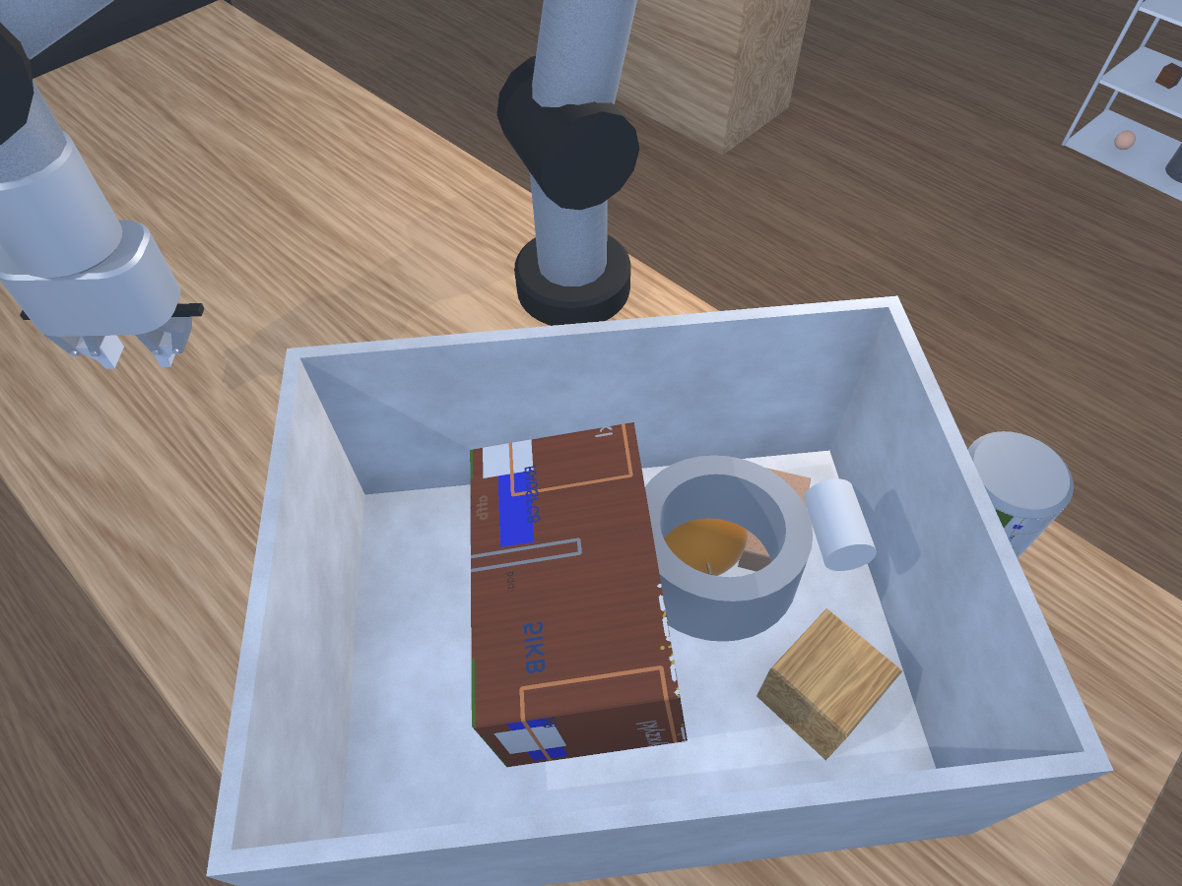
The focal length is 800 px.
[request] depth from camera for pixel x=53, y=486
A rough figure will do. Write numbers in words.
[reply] sixty-five centimetres
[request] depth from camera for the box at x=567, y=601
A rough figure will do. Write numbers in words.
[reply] thirty-eight centimetres
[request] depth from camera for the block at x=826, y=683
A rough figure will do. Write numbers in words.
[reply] forty-nine centimetres
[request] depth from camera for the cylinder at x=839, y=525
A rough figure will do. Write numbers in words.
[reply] forty-six centimetres
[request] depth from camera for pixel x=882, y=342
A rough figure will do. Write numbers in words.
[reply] fifty-four centimetres
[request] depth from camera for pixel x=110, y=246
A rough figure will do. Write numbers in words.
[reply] fifty-two centimetres
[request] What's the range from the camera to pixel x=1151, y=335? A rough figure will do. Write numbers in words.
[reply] one hundred fifty-eight centimetres
